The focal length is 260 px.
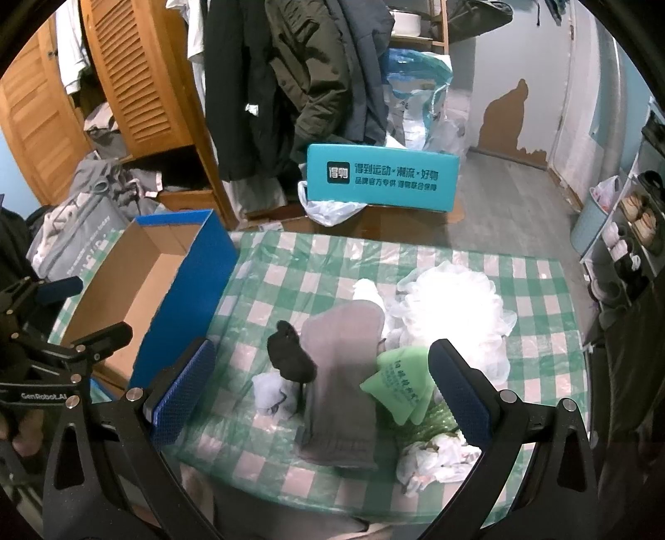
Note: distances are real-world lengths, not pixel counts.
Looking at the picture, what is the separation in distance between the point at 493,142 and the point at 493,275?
144.0cm

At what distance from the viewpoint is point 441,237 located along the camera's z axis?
0.893m

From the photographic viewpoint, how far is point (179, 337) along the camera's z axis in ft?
0.950

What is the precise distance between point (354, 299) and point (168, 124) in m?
0.830

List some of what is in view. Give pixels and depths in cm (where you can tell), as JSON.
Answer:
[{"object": "teal shoe box", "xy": [382, 177], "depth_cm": 52.4}, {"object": "black glove", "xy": [291, 353], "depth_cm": 28.5}, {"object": "louvred wooden wardrobe", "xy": [133, 75]}, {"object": "grey cloth", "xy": [341, 382], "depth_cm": 24.8}, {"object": "green checked tablecloth", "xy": [291, 266], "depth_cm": 40.9}, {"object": "white mesh puff", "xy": [453, 308]}]

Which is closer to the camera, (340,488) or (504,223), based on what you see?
(340,488)

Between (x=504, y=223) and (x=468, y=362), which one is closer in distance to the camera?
(x=468, y=362)

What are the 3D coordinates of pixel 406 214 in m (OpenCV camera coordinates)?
(0.204, -0.130, 0.588)

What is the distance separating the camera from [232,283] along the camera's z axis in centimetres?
40.2

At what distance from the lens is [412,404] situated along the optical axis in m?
0.213

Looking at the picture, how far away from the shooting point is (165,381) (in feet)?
0.227

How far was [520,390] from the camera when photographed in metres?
0.243

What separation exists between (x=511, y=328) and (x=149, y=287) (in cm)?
59.9

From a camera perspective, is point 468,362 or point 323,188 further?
point 323,188

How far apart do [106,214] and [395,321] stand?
2.764 ft

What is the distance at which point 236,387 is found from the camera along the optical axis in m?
0.294

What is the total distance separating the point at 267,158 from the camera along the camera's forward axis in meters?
0.621

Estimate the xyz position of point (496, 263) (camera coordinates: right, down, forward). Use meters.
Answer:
(0.293, -0.009, 0.357)
